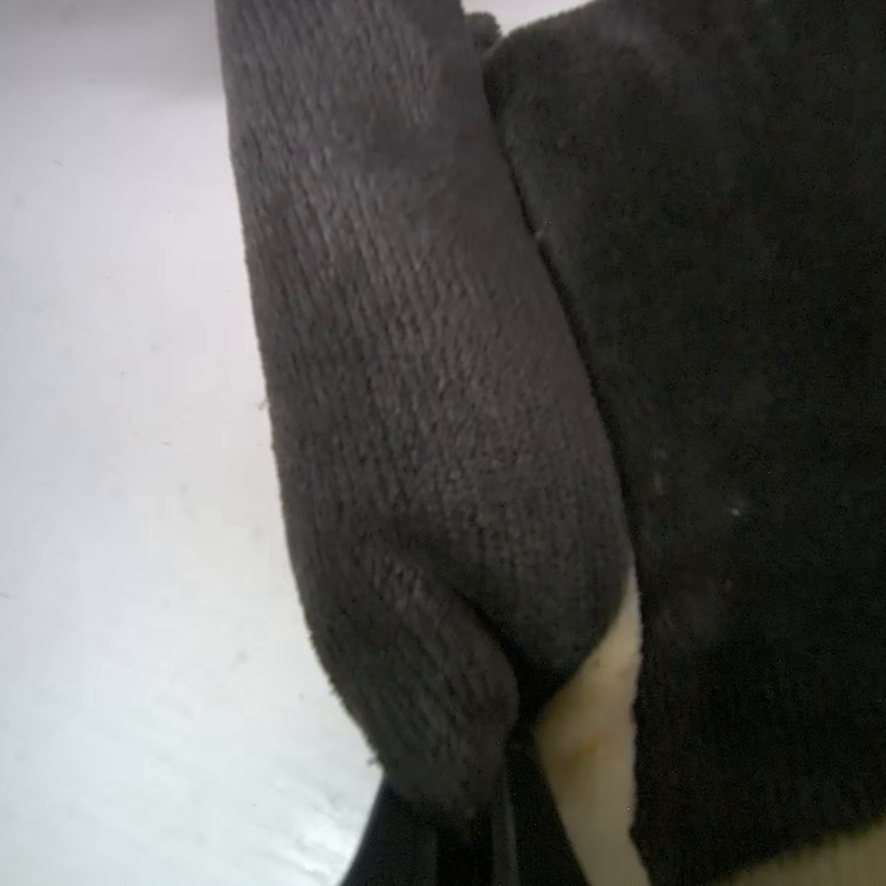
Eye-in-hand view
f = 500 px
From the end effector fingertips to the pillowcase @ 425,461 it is 5.1 cm.
